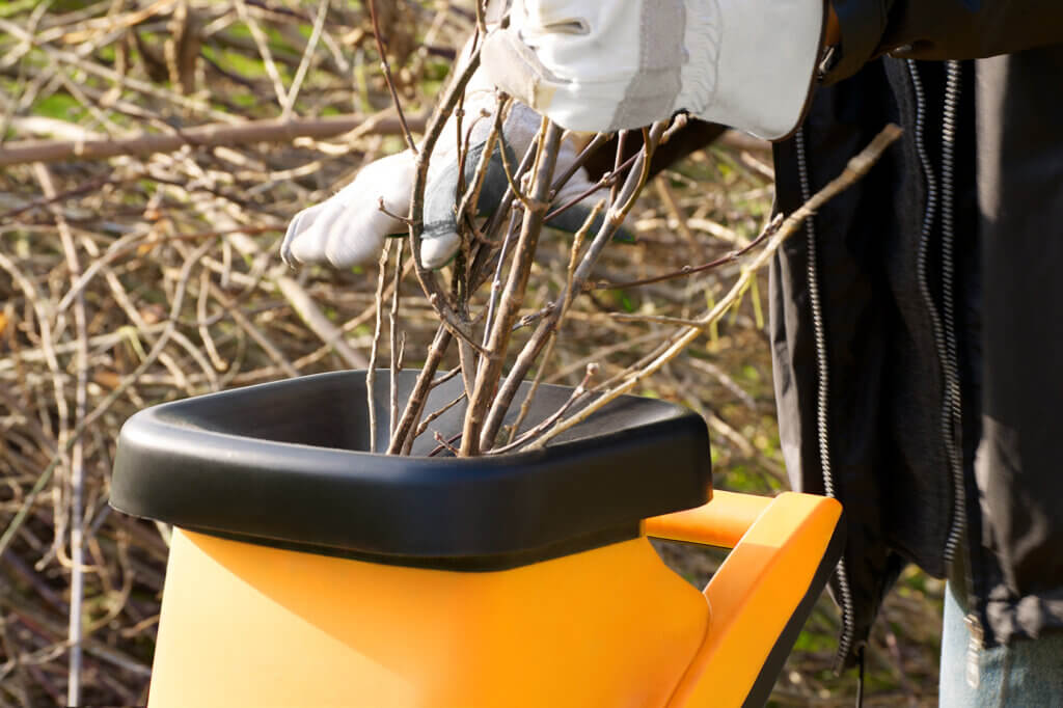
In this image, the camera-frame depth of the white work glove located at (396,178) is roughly 108.1 centimetres.
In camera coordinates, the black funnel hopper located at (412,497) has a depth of 88.5 centimetres.
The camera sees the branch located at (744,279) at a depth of 93.9 centimetres.
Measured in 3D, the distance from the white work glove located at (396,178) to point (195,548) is 27.4 centimetres.
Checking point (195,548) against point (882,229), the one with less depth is point (195,548).
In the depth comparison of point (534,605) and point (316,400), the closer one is point (534,605).
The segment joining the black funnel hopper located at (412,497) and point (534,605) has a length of 10.3 centimetres.
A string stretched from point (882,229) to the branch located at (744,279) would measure 40.6 centimetres.
